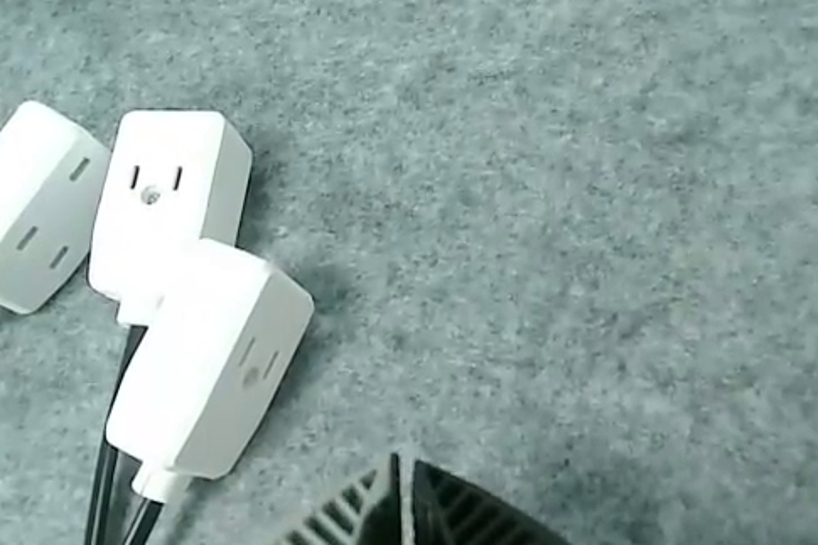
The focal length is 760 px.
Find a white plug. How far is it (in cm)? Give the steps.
Location: (213, 356)
Opposite edges: (146, 497), (259, 259)
Span in the image = sqrt((259 - 146)**2 + (497 - 259)**2) = 263 px
True span ~ 5.7 cm
Distance from the camera = focal length * true span / span in the image = 760 * 5.7 / 263 = 16.5 cm
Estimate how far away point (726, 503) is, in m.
0.159
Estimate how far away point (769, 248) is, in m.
0.179
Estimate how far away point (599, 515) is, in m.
0.163
